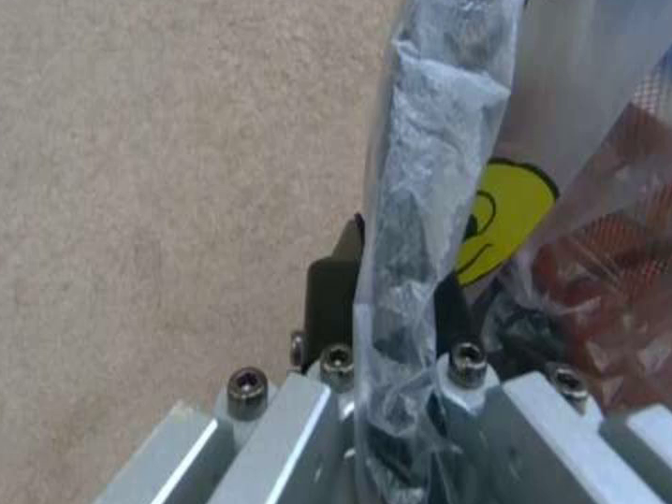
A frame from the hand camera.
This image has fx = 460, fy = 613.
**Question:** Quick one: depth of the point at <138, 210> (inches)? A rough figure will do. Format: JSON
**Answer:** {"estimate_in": 14}

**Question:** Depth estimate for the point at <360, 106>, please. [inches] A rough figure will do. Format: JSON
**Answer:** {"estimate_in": 16}

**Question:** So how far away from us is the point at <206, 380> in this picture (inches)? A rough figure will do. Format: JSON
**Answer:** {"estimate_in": 13}

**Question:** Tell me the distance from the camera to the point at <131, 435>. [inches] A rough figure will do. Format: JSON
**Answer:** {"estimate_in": 13}

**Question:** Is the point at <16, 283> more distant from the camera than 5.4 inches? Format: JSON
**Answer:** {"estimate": true}

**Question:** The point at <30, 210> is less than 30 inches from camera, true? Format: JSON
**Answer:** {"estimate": true}

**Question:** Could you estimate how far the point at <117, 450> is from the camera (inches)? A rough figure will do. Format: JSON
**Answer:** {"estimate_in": 13}

